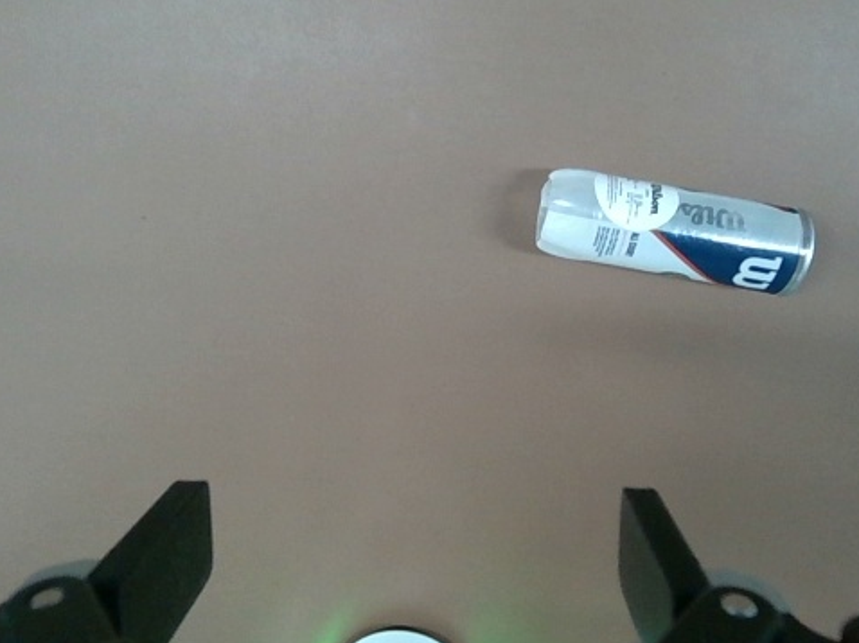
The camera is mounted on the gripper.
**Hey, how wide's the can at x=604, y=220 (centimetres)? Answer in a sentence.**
The estimated width of the can at x=604, y=220 is 7.0 centimetres.

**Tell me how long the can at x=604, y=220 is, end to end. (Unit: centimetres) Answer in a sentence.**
The actual length of the can at x=604, y=220 is close to 22.2 centimetres.

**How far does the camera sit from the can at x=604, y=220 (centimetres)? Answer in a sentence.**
Along the camera's viewing axis, the can at x=604, y=220 is 55.5 centimetres out.

